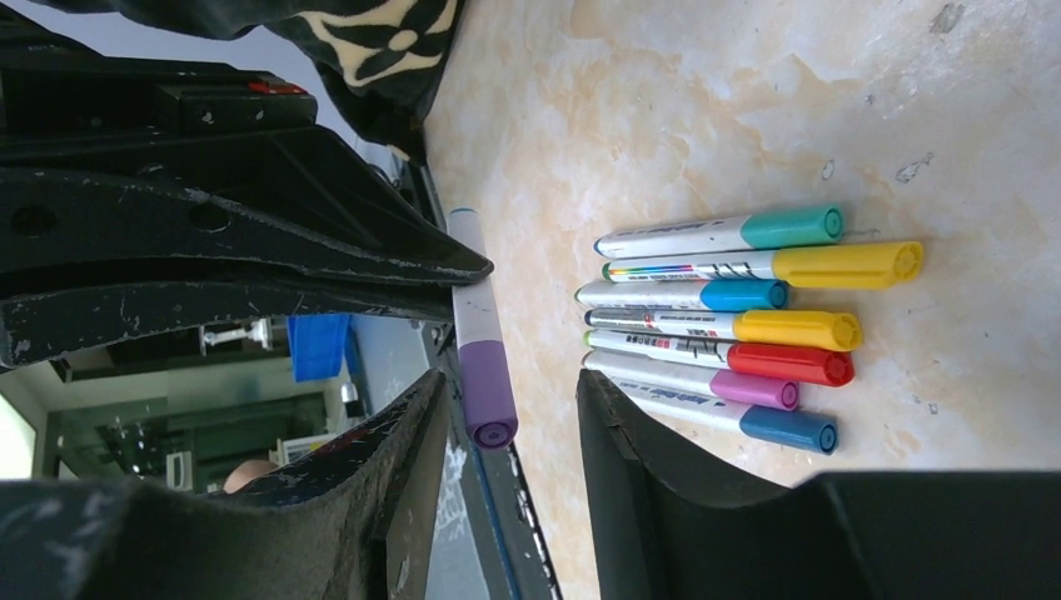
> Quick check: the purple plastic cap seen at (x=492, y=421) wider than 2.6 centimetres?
No
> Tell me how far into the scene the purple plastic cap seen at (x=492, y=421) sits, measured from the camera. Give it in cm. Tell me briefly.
The purple plastic cap seen at (x=492, y=421) sits 12 centimetres from the camera.
